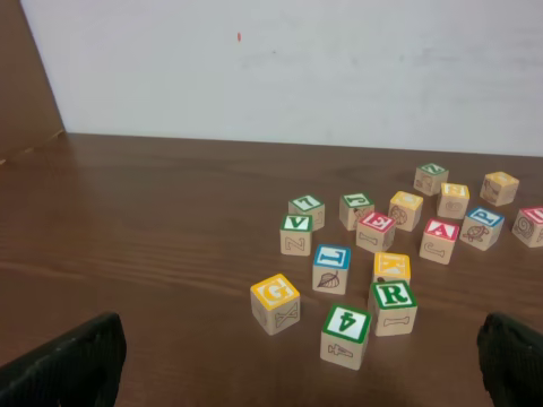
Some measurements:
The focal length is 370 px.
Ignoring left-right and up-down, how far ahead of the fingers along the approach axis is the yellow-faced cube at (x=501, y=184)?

approx. 33.3 centimetres

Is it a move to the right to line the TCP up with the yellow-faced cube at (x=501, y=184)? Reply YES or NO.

YES

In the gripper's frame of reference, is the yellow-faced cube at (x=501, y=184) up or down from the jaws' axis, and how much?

10.0 centimetres down

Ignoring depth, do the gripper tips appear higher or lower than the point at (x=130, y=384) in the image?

higher

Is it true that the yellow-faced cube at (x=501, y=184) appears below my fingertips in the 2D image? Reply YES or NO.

NO

